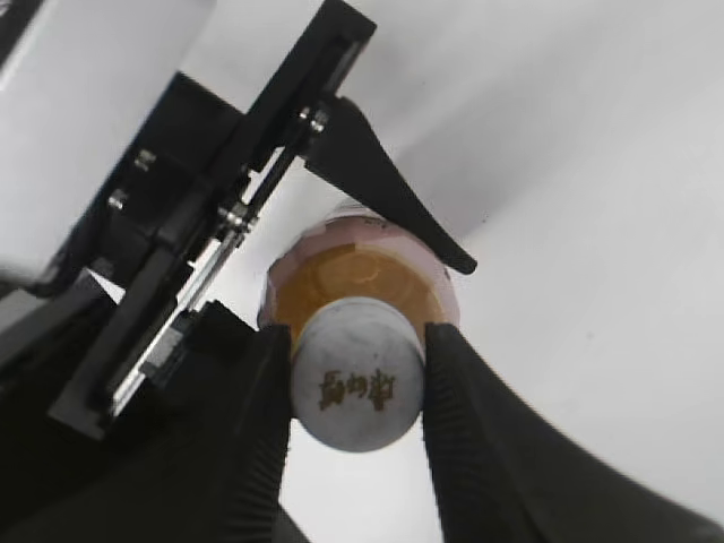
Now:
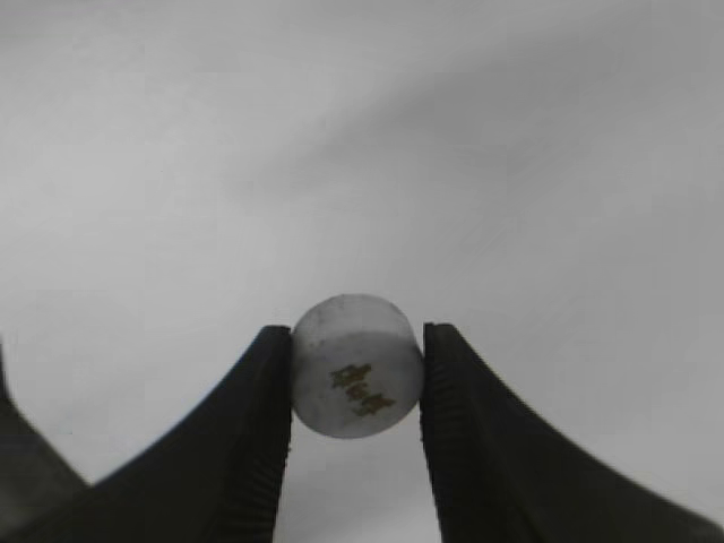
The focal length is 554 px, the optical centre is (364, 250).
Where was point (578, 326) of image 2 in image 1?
out of view
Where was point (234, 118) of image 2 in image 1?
hidden
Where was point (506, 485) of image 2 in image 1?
on the gripper
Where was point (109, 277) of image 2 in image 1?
[405, 515]
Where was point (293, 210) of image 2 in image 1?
hidden
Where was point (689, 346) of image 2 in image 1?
out of view
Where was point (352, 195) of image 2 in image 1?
[594, 418]
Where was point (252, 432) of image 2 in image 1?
on the gripper
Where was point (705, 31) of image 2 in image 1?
out of view
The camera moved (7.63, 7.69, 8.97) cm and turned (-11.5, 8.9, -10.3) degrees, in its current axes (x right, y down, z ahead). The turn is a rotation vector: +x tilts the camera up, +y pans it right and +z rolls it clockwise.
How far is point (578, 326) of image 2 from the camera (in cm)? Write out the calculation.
In image 1: out of view, so can't triangulate
Depth by eye ≈ 30.8 cm
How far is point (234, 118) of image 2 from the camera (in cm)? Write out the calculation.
In image 1: hidden, so can't triangulate
Depth by eye ≈ 26.6 cm
